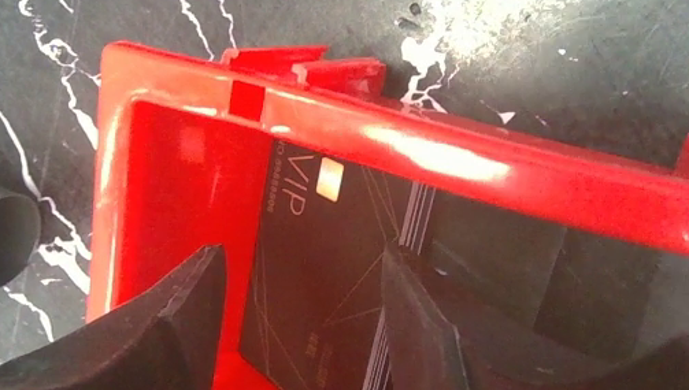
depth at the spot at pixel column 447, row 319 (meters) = 0.09
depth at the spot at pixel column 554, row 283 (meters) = 0.18
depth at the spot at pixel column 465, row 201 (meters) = 0.17
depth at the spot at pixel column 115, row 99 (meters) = 0.11
